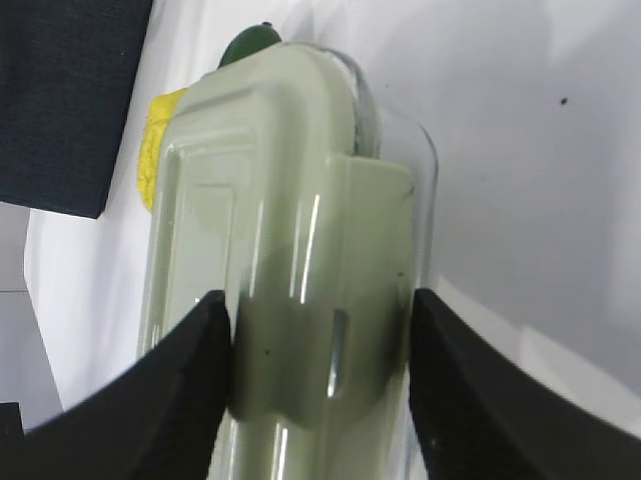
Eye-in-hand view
Can you tell how far the lunch box seen at (291,200) is from the camera?
0.101 metres

Work out how far the surface at (390,63) is from the camera's viewpoint.
0.164 metres

Check: the surface at (410,297) nearer than 0.07 metres to camera?
no

